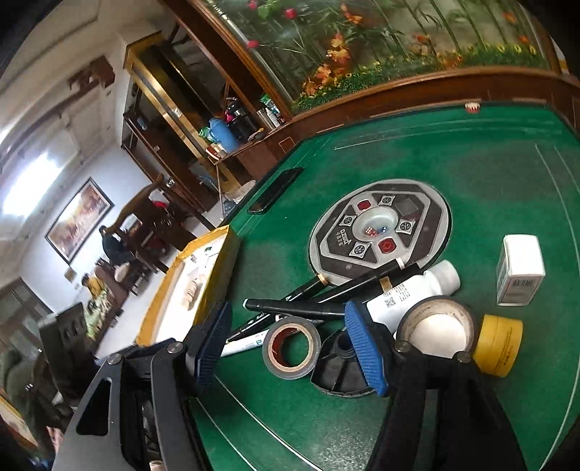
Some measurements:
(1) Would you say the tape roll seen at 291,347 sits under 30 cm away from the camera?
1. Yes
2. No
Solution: 1
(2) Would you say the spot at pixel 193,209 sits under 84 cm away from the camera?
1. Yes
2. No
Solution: 2
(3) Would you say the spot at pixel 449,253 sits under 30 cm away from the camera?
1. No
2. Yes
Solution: 2
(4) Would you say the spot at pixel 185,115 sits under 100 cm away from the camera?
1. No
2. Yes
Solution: 1
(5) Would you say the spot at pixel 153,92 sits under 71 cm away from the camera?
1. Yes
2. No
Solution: 2
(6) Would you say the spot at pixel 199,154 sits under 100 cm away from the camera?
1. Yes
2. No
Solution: 2
